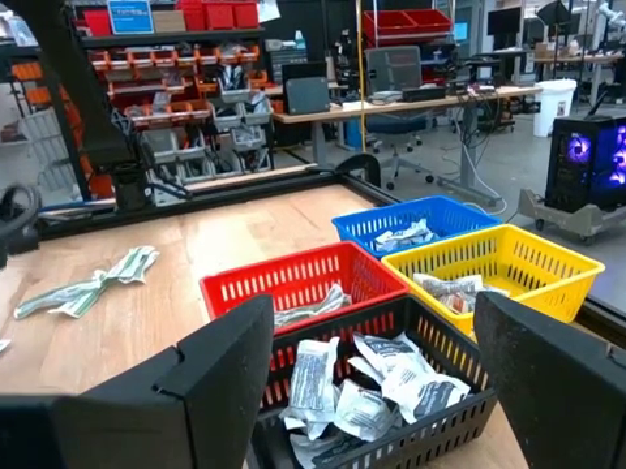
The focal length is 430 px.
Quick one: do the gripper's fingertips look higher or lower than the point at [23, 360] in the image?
higher

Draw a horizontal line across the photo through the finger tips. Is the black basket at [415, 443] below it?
yes

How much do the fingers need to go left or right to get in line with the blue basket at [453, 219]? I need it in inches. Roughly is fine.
right by 5

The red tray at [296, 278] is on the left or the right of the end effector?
left

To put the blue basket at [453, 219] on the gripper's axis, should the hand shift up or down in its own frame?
down

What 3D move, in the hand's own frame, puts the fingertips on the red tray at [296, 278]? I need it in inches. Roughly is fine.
left by 2, down by 5 and forward by 11

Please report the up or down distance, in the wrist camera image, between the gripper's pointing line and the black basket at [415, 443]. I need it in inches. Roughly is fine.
down by 5

